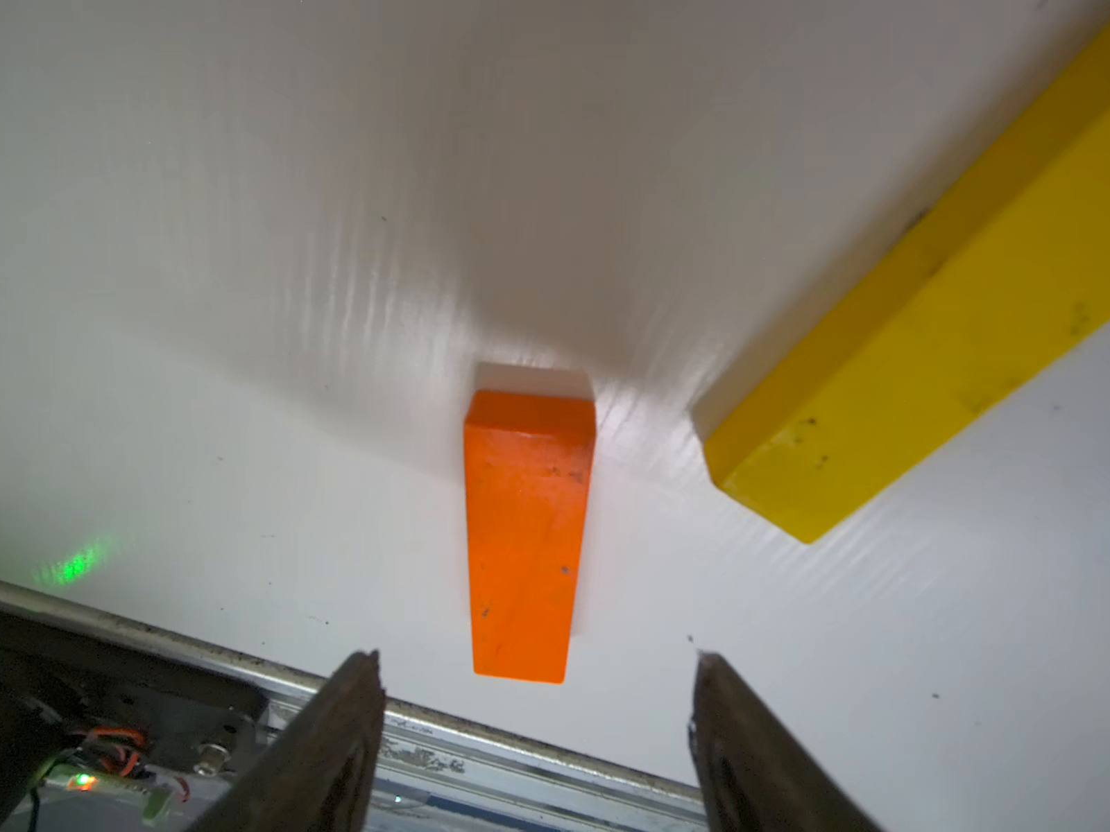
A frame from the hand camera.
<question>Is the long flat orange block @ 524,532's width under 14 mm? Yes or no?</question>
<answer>no</answer>
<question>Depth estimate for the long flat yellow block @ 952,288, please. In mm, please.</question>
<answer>approximately 76 mm</answer>
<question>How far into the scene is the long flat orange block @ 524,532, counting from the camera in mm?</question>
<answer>approximately 112 mm</answer>
